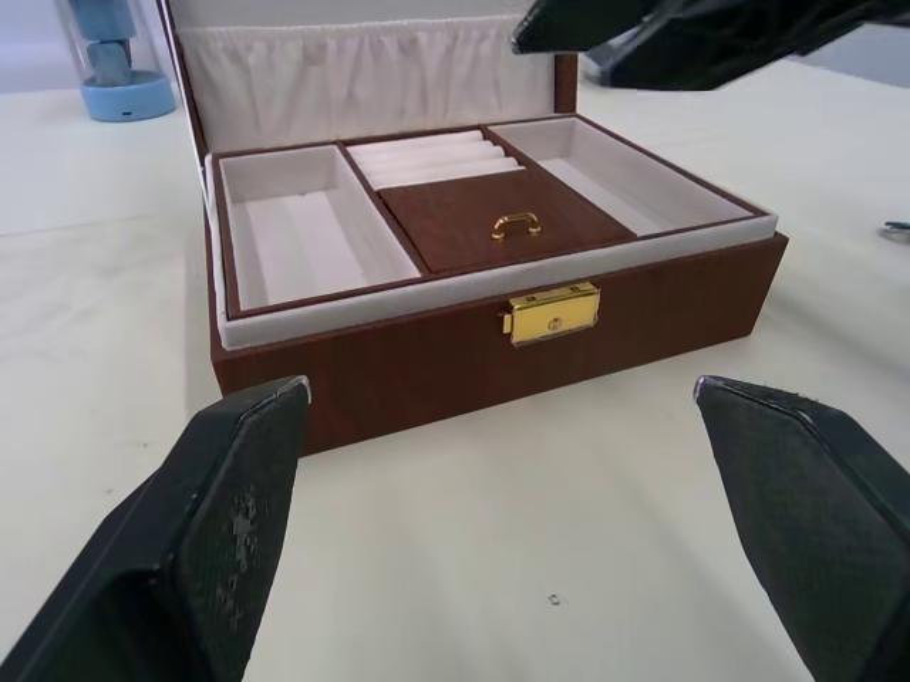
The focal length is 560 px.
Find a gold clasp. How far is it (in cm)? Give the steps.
Position in the image: (550, 314)
Opposite edges: (502, 325), (598, 300)
Size in pixels = sqrt((598 - 502)^2 + (325 - 300)^2) = 99 px
True size: about 3.7 cm
Depth = focal length * true size / size in pixels = 560 * 3.7 / 99 = 20.9 cm
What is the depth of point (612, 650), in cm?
14.4
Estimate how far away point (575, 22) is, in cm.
20.3
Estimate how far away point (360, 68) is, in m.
0.315
